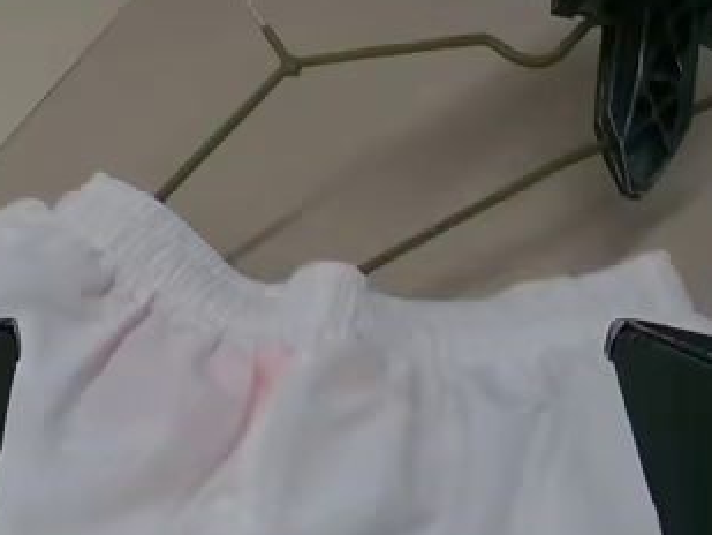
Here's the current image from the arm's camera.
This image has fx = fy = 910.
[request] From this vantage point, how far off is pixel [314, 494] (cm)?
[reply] Close to 26.9 cm.
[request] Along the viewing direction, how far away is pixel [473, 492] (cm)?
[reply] Depth: 26.8 cm.
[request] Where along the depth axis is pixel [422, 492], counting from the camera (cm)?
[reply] About 27.0 cm.
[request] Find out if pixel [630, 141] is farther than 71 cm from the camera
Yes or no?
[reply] No.
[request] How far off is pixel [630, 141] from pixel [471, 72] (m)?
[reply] The distance is about 0.152 m.
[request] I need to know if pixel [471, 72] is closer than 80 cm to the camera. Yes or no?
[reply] Yes.
